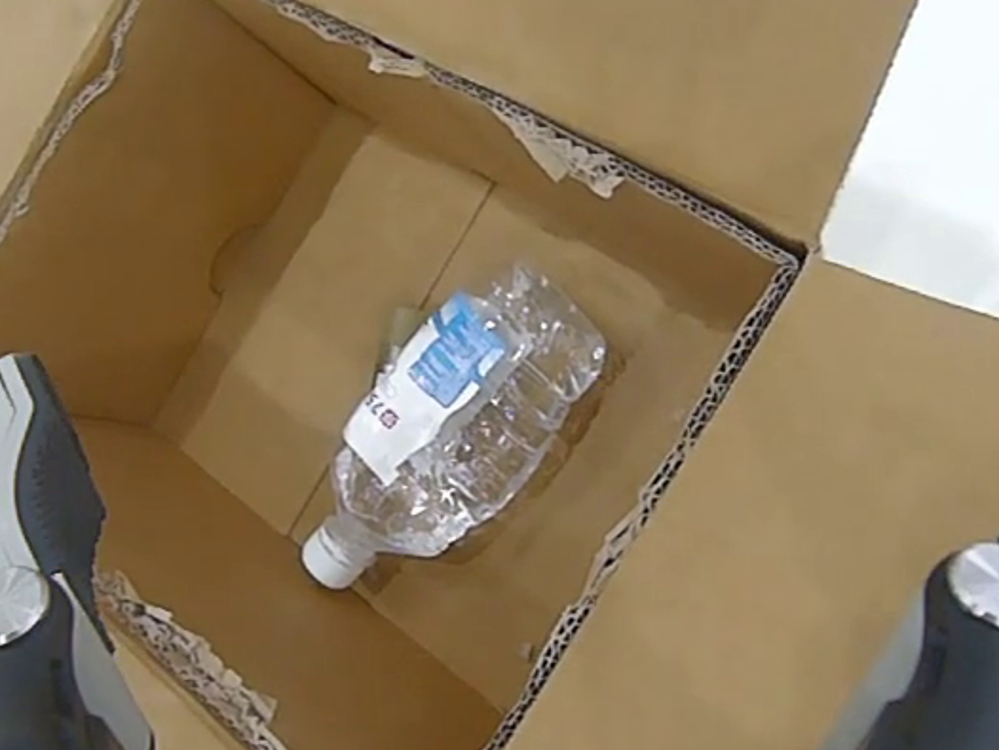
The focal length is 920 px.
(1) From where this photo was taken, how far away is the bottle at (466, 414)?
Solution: 421 mm
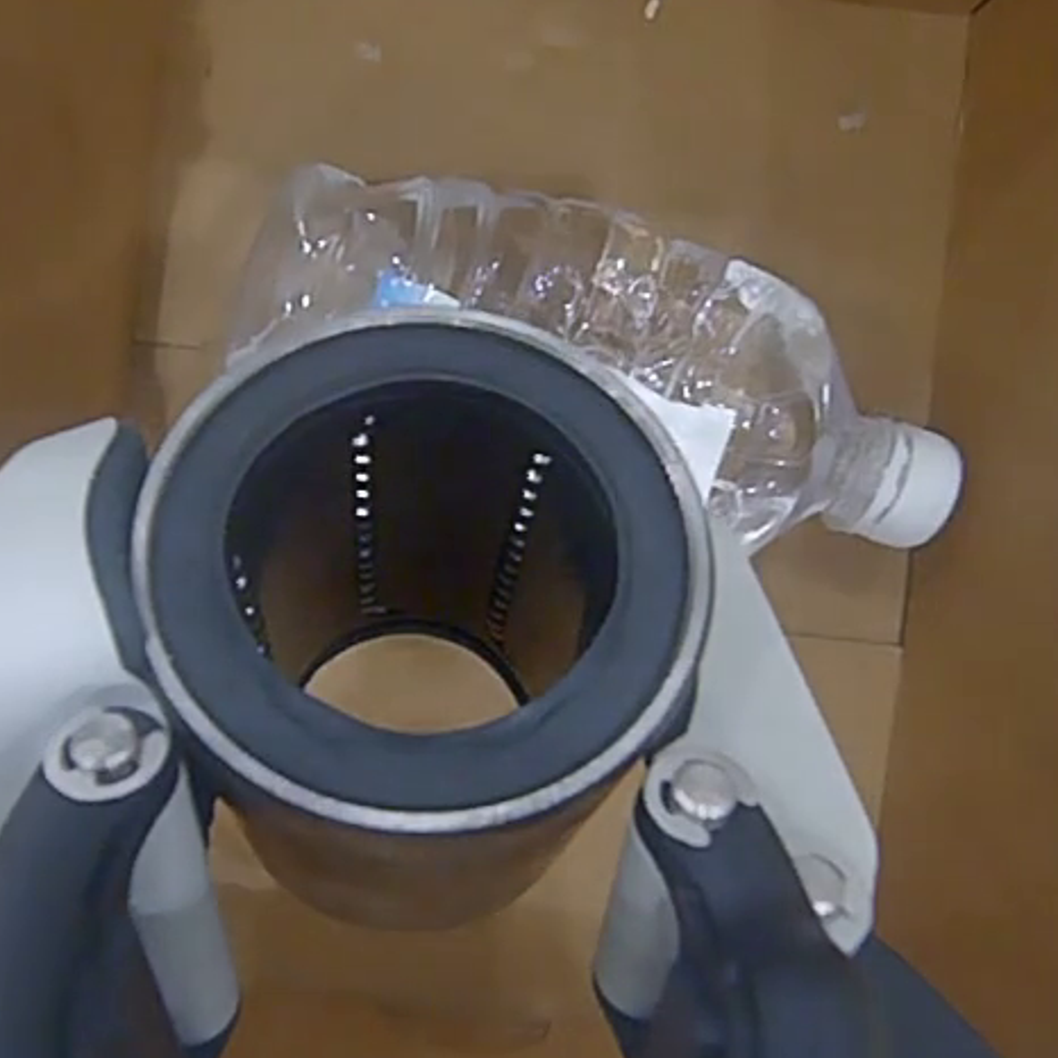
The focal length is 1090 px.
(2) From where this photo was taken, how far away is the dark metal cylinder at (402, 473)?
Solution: 122 mm
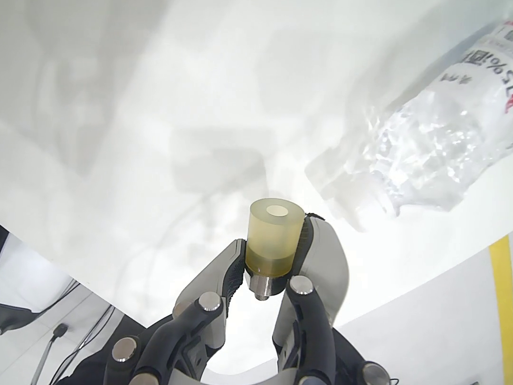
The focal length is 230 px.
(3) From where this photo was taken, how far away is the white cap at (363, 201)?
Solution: 127 mm
